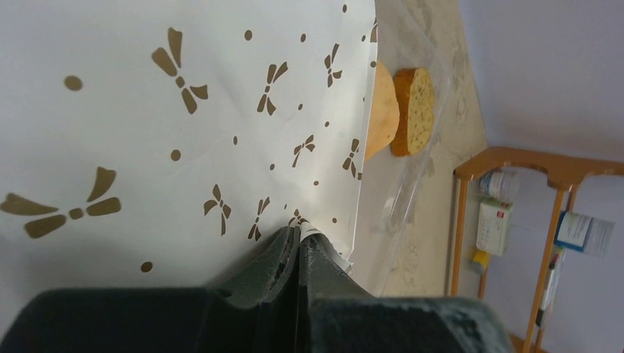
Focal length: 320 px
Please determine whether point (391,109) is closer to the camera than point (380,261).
yes
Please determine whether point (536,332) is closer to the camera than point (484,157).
no
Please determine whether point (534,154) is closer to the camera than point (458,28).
no
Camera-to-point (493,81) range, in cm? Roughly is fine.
55
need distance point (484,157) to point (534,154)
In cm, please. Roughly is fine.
9
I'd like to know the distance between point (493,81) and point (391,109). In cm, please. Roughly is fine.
34
